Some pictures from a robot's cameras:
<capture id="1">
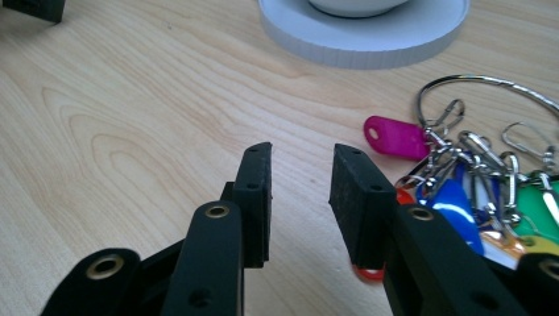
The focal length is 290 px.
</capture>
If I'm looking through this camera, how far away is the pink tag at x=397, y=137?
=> ~14.8 cm
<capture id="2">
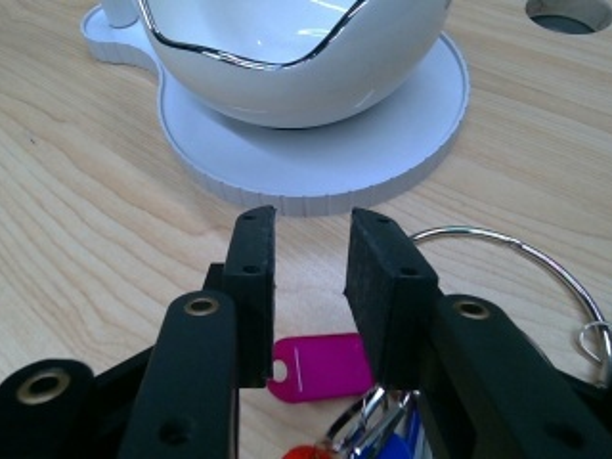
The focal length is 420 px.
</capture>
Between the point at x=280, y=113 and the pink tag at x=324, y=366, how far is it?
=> ~9.9 cm
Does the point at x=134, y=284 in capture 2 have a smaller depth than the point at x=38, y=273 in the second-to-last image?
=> no
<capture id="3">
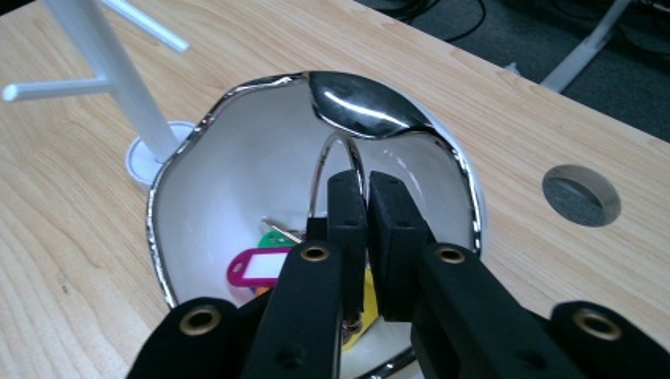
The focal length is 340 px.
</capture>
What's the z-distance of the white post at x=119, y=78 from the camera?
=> ~18.0 cm
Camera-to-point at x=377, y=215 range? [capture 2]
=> ~10.3 cm
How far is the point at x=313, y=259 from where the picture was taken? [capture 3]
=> ~7.1 cm
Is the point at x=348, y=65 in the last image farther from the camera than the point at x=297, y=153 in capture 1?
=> yes
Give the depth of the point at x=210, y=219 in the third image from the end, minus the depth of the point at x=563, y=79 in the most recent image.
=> -107.5 cm
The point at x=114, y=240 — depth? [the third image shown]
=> ~22.5 cm
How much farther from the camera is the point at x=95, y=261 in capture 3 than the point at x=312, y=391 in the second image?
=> 7.8 cm
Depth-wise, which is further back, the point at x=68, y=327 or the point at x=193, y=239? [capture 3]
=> the point at x=68, y=327
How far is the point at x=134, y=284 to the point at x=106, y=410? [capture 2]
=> ~12.9 cm
